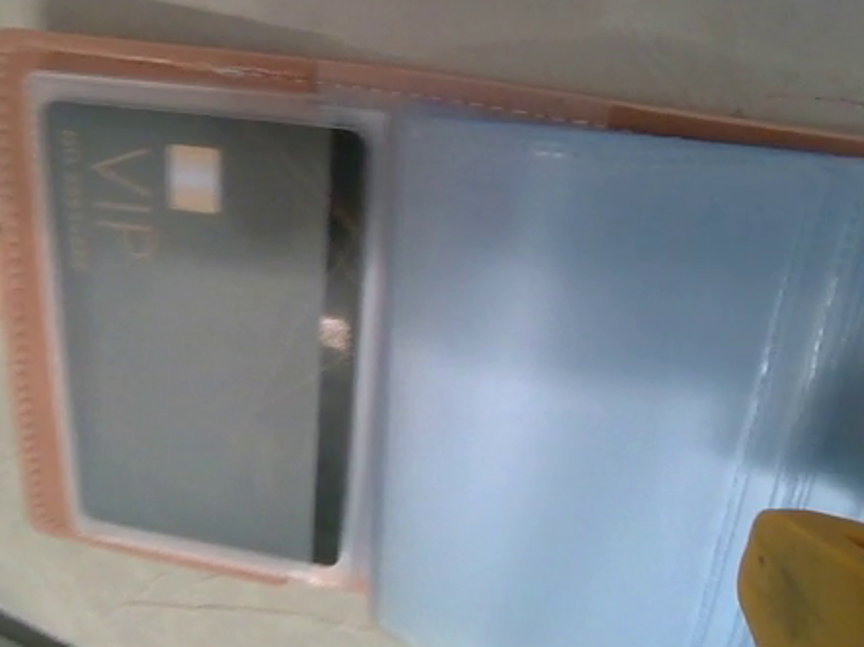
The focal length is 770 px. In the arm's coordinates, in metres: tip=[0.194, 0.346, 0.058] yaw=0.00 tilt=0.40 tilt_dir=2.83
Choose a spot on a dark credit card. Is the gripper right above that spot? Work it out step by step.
Dark credit card: pixel (201, 330)
Spot straight below the gripper: (435, 424)
Error right in the picture ≈ -0.045 m
Error up in the picture ≈ 0.008 m
Picture right, in the arm's axes = (cos(yaw), sin(yaw)) = (cos(0.00), sin(0.00)) = (1.000, 0.000)
Picture up, in the arm's axes = (-sin(yaw), cos(yaw)) = (0.000, 1.000)
Move = error right × picture right + error up × picture up = -0.045 × (1.000, 0.000) + 0.008 × (0.000, 1.000) = (-0.045, 0.008) m
Target = tip + move = (0.194, 0.346) + (-0.045, 0.008) = (0.149, 0.354) m
Length of the move = √((-0.045)² + 0.008²) = 0.046 m
Lined up (within 0.02 m)? 0.046 ≥ 0.02, so no
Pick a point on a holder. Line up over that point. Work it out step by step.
Holder: pixel (182, 65)
Spot straight below the gripper: (435, 424)
Error right in the picture ≈ -0.046 m
Error up in the picture ≈ 0.054 m
Picture right, in the arm's axes = (cos(yaw), sin(yaw)) = (cos(0.00), sin(0.00)) = (1.000, 0.000)
Picture up, in the arm's axes = (-sin(yaw), cos(yaw)) = (0.000, 1.000)
Move = error right × picture right + error up × picture up = -0.046 × (1.000, 0.000) + 0.054 × (0.000, 1.000) = (-0.046, 0.054) m
Target = tip + move = (0.194, 0.346) + (-0.046, 0.054) = (0.148, 0.400) m
Length of the move = √((-0.046)² + 0.054²) = 0.071 m
Lined up to begin with (within 0.02 m)? 0.071 ≥ 0.02, so no
